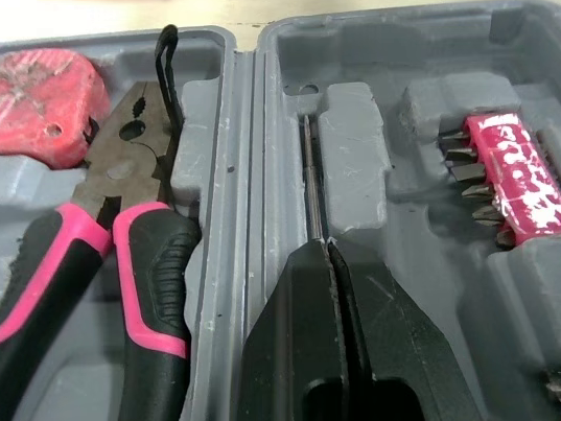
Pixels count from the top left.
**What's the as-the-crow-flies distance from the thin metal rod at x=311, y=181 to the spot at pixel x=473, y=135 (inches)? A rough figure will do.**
It comes to 2 in.

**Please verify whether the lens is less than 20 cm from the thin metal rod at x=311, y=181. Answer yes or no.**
Yes

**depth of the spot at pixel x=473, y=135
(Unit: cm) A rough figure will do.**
Maybe 12 cm.

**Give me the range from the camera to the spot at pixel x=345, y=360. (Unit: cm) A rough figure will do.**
Its depth is about 6 cm.

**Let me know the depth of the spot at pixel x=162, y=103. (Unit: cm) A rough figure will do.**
Around 14 cm.

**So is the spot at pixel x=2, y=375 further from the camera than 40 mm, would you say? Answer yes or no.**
Yes

